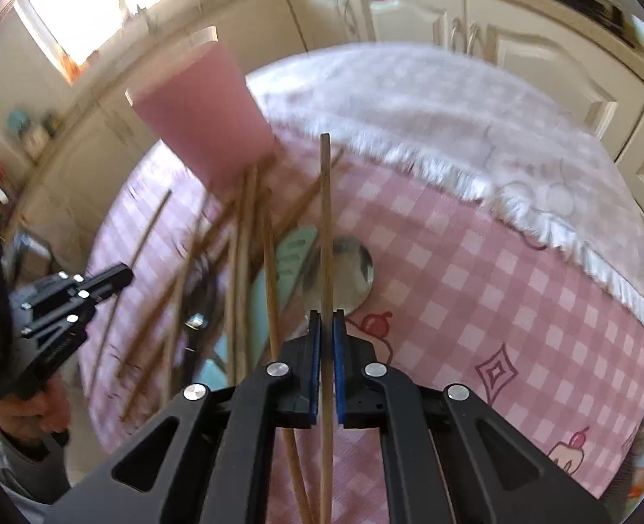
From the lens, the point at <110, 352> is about 0.18 m away.
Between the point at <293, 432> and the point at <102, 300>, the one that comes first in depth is the point at <293, 432>.
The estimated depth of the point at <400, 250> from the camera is 0.15 m.
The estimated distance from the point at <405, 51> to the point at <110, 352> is 0.44 m.
